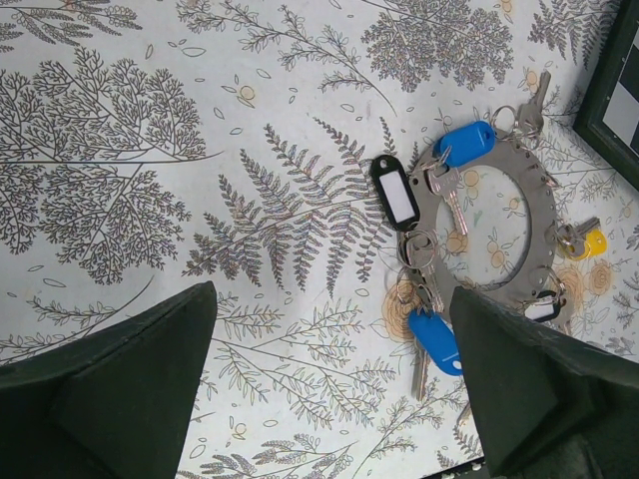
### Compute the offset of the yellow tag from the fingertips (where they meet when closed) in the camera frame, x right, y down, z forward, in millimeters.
(206, -22, 191)

